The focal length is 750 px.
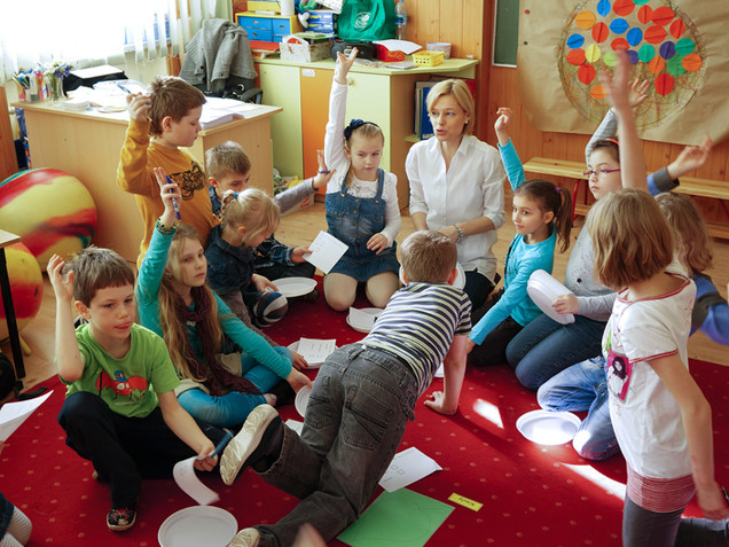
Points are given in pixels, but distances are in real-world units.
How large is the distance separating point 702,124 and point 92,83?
10.9 ft

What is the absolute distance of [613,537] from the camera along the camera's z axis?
78.8 inches

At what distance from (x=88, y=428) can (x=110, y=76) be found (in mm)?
2813

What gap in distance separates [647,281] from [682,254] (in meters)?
0.69

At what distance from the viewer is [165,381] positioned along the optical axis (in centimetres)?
202

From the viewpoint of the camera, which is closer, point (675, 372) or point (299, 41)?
point (675, 372)

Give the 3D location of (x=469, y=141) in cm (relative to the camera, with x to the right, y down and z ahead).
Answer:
(45, -56, 319)

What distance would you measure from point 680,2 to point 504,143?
5.74 ft

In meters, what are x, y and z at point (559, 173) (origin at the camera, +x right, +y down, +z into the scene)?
(1.13, -0.57, 4.32)

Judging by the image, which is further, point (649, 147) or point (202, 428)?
point (649, 147)

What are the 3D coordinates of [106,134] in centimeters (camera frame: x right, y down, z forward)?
(-127, -68, 372)

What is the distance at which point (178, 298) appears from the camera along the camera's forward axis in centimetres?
232

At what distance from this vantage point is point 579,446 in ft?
7.66

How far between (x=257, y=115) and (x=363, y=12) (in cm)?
133

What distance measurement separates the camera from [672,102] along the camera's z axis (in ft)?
13.5

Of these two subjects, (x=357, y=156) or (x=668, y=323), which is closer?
(x=668, y=323)

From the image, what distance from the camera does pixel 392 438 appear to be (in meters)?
1.97

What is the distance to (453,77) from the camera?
4.63 meters

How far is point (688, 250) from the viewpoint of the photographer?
7.23 ft

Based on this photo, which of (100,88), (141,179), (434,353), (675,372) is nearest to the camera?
(675,372)

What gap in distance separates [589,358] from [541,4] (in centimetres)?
254

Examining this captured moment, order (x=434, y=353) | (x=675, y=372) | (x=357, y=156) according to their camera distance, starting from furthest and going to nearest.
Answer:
(x=357, y=156)
(x=434, y=353)
(x=675, y=372)

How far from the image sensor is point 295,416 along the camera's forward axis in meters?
2.54
